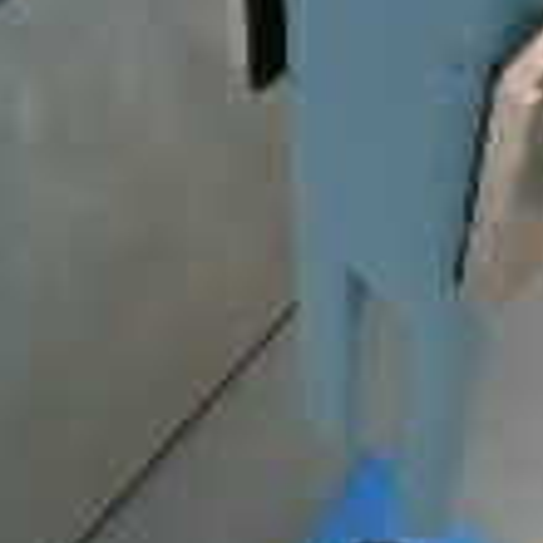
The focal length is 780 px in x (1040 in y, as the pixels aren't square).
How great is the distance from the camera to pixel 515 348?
49.2 centimetres

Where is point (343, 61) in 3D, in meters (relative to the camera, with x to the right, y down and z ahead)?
(0.014, -0.029, 0.146)

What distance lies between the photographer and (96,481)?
17.62 inches

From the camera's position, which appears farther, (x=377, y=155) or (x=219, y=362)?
(x=219, y=362)

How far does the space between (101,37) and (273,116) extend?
0.12 m

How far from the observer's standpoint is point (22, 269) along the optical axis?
0.43m

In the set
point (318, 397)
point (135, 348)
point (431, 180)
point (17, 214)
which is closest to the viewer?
point (431, 180)

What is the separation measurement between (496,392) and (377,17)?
0.38 m

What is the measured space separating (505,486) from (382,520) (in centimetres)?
10.0

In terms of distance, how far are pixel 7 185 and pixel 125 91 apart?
0.08m

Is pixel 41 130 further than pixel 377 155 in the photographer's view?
Yes

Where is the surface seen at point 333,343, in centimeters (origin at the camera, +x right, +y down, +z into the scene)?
(1.7, 1.4, 20.6)

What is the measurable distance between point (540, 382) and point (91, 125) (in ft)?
0.97

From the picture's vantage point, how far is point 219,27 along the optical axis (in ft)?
1.61

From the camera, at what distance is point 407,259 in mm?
161

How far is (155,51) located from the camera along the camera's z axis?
18.50 inches

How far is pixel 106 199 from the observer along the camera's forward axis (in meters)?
0.45

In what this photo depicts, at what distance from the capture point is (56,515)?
43.7cm

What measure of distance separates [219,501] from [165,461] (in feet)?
0.13

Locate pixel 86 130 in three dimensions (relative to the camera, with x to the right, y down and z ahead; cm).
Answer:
(-10.4, -5.9, 44.9)

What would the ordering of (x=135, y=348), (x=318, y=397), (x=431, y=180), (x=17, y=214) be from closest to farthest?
(x=431, y=180), (x=318, y=397), (x=17, y=214), (x=135, y=348)

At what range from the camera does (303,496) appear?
453 mm

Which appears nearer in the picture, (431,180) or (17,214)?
(431,180)
